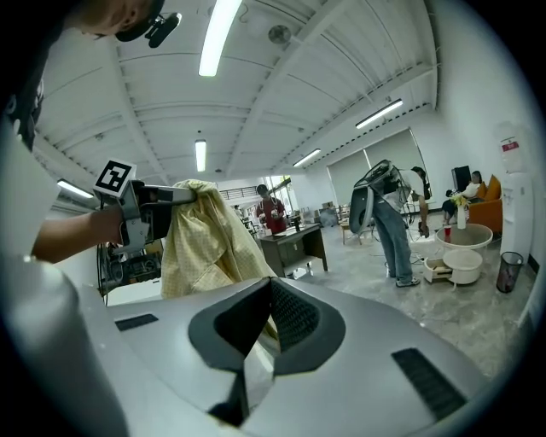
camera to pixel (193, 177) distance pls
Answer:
About 348.5cm.
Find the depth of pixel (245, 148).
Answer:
About 299.0cm.
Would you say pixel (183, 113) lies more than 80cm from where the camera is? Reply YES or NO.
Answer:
YES.
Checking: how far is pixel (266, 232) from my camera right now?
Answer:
About 183.7cm.
